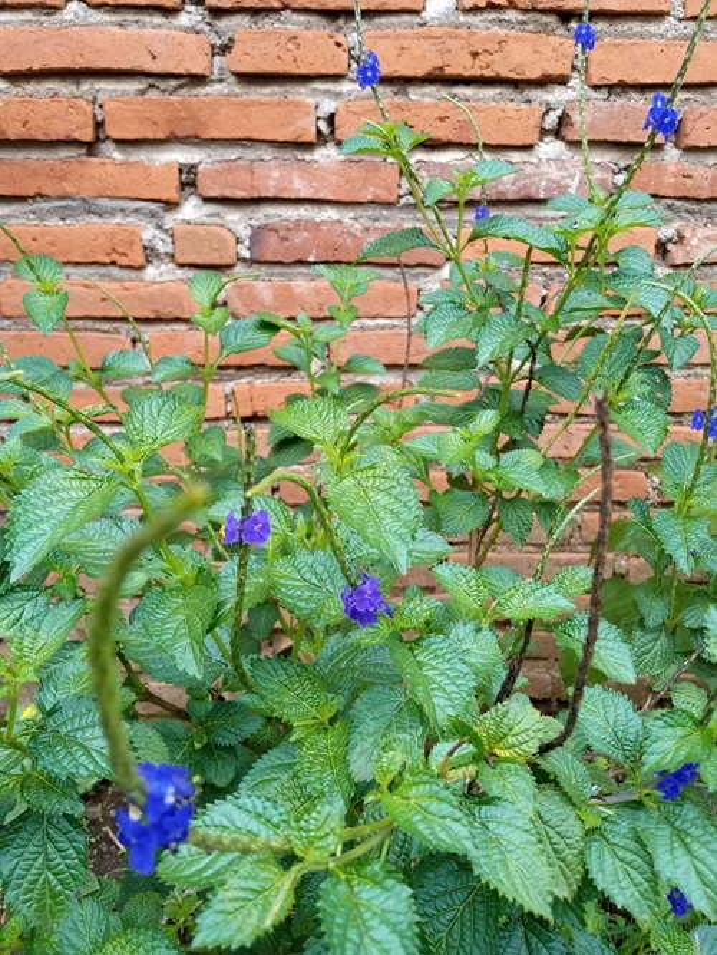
the green leaf located at (53,514) distance from viewpoint: 715 mm
viewer distance to the surface at (50,815): 802 mm
the surface at (400,506) vs the cluster of blue petals located at (158,815) nearer: the cluster of blue petals located at (158,815)
depth order the surface at (485,820) vs the surface at (382,710) - farther: the surface at (382,710)
est. distance the surface at (485,820) to the cluster of blue petals located at (158,815): 232 mm
Distance (the surface at (50,815), the green leaf located at (53,514)): 240 mm
dist the surface at (382,710) to the surface at (400,506): 149 mm
